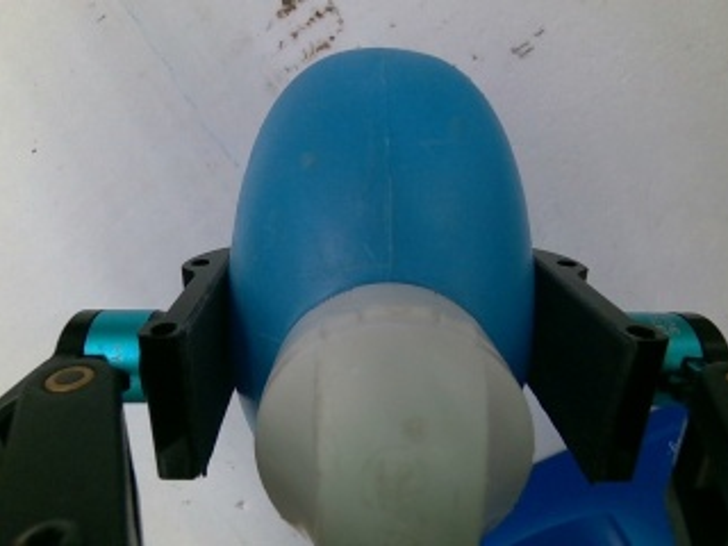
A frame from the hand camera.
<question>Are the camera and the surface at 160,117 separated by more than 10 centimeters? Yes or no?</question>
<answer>yes</answer>
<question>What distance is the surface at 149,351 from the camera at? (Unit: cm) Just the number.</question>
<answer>7.4</answer>
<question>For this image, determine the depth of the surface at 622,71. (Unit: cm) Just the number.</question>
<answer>22.4</answer>
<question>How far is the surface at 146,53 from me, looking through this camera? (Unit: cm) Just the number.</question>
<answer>21.2</answer>
